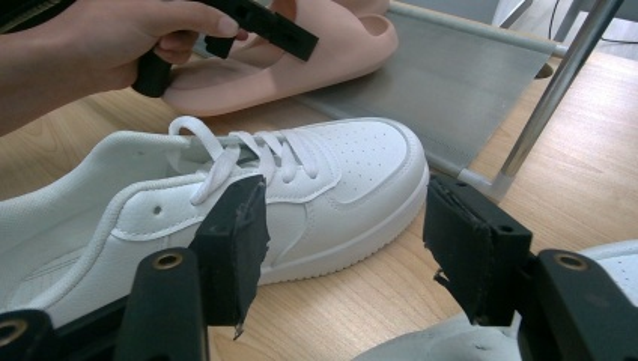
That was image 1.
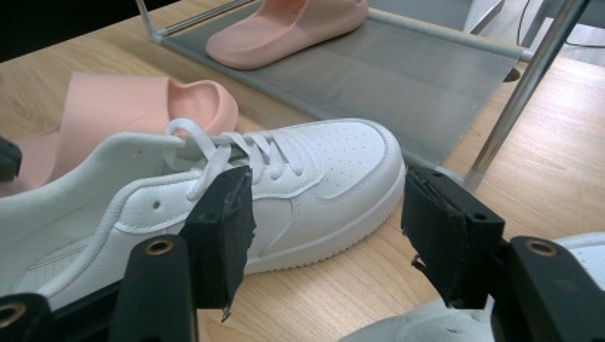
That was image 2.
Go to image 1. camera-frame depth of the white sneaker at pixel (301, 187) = 6.8 inches
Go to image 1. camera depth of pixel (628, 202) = 9.6 inches
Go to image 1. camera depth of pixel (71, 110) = 13.9 inches
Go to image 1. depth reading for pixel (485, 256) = 2.9 inches
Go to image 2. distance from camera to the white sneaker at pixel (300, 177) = 7.2 inches
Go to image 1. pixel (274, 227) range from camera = 6.7 inches
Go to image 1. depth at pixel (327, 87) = 14.0 inches
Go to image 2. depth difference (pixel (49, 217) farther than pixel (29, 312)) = 5.3 inches
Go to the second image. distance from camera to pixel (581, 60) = 61.7 inches
